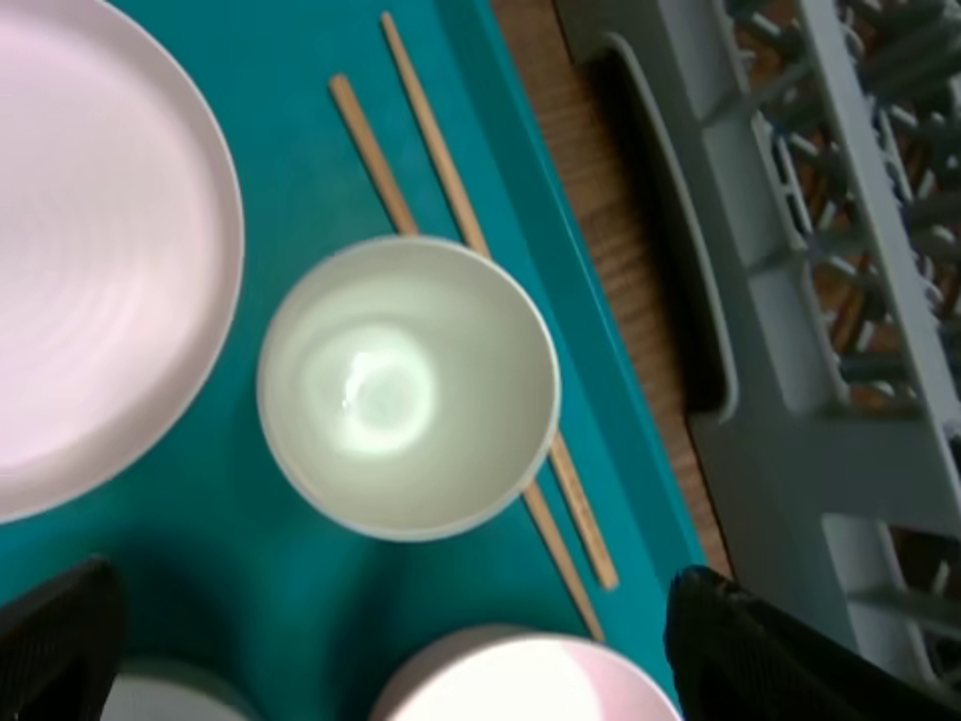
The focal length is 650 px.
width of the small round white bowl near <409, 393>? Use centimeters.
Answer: 7.7 cm
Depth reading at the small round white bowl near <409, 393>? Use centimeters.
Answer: 19.6 cm
